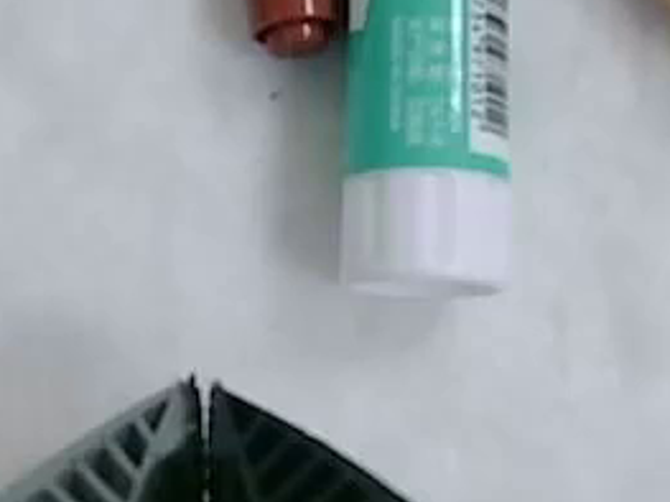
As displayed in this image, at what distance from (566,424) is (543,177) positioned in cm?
3.2

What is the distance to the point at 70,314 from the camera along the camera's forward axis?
149 mm

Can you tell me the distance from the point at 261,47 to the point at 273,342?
4.0cm

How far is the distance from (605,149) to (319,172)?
0.125 ft

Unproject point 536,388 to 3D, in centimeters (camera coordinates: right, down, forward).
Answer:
(2.6, 1.8, 15.0)

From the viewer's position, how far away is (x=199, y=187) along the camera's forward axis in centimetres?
15.2

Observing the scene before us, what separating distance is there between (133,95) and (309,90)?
0.02m

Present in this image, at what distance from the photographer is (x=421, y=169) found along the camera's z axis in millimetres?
136

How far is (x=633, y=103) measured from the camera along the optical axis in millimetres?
157

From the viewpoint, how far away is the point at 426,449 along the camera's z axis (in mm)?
148

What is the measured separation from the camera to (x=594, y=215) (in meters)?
0.15

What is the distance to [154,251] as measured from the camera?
15.1 centimetres

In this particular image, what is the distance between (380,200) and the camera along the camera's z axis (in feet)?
0.45

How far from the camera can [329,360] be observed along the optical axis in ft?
0.49

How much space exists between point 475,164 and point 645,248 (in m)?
0.03

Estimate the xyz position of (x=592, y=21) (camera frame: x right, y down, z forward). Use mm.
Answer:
(35, -31, 158)

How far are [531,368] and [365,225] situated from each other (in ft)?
0.10

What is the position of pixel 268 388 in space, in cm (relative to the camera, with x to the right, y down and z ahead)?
(-0.9, 1.8, 14.9)
